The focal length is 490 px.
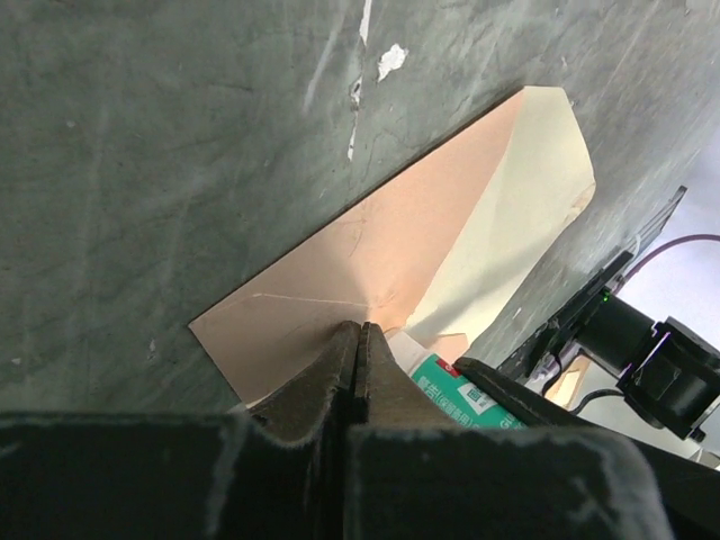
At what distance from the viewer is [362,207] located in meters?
0.120

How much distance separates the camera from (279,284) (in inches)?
4.48

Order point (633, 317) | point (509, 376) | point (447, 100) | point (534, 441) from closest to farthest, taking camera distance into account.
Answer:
point (534, 441), point (447, 100), point (509, 376), point (633, 317)

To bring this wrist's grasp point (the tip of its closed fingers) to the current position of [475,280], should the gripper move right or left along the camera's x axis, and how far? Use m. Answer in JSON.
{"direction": "right", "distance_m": 0.050}

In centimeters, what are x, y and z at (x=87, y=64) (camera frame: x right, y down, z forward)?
(-3.4, -2.5, 6.1)

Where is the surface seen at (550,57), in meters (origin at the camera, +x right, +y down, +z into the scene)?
(0.059, -0.065, 0.147)

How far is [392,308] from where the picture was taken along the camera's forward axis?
0.539 ft

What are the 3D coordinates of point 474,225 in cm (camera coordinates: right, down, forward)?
(4.1, -1.6, 17.3)

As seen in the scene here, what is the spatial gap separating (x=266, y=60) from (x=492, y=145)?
0.293 ft

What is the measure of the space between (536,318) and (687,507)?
254mm

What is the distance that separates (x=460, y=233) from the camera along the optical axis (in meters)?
0.169

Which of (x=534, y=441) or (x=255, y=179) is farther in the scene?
(x=255, y=179)

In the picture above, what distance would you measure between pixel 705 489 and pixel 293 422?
123 millimetres

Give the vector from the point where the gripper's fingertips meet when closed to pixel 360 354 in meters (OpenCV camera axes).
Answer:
(0.000, 0.002, -0.033)

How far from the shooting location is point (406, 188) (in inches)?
5.06

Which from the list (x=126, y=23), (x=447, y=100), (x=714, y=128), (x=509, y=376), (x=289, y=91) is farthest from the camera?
(x=714, y=128)

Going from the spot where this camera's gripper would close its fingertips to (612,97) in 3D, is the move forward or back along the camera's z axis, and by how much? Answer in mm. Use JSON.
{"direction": "forward", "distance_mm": 61}

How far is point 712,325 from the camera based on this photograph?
690mm

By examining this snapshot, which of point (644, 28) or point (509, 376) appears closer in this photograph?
point (644, 28)

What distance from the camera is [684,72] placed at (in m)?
0.278

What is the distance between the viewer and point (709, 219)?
2.096 feet

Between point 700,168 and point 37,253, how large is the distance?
75.5 cm

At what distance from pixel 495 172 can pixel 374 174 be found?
0.061 m

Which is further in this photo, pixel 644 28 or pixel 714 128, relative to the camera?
pixel 714 128

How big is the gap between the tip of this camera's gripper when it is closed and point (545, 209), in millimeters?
120

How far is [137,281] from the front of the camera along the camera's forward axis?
0.086 metres

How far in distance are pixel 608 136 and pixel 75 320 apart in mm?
246
